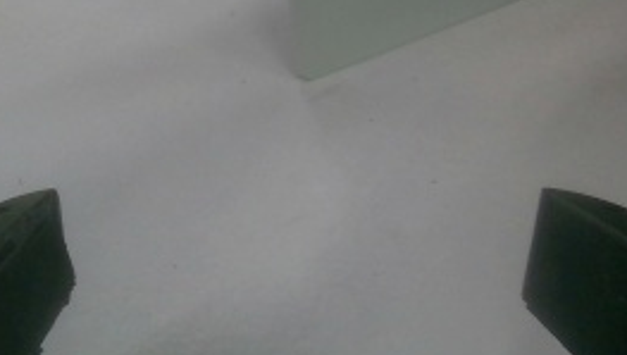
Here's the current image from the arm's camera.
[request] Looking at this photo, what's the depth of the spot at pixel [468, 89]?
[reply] ~221 millimeters.
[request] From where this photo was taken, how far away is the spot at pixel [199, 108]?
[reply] ~185 millimeters.
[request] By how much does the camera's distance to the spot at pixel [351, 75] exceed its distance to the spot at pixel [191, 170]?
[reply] ~46 millimeters.
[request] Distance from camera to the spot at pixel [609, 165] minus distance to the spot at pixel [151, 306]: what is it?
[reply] ~71 millimeters.
